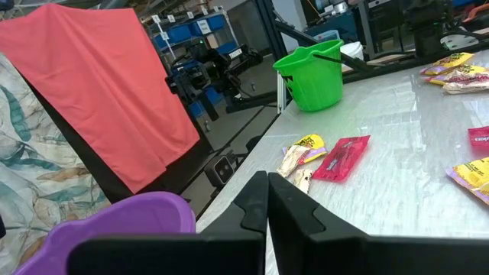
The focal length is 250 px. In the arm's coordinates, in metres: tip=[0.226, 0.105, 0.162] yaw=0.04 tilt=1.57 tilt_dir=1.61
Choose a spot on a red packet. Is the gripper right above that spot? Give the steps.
Red packet: at (333, 170)
Going straight down, the gripper lands: below the picture
Error right in the picture ~ 0.058 m
Error up in the picture ~ 0.232 m
Picture right, in the arm's axes = (cos(yaw), sin(yaw)) = (cos(0.04), sin(0.04)) = (0.999, 0.040)
Picture up, in the arm's axes = (-sin(yaw), cos(yaw)) = (-0.040, 0.999)
Move = error right * picture right + error up * picture up = 0.058 * (0.999, 0.040) + 0.232 * (-0.040, 0.999) = (0.049, 0.234) m
New position = tip + move = (0.226, 0.105) + (0.049, 0.234) = (0.275, 0.339) m
Length of the move = sqrt(0.049**2 + 0.234**2) = 0.239 m
Lined up (within 0.02 m)? 0.239 >= 0.02, so no
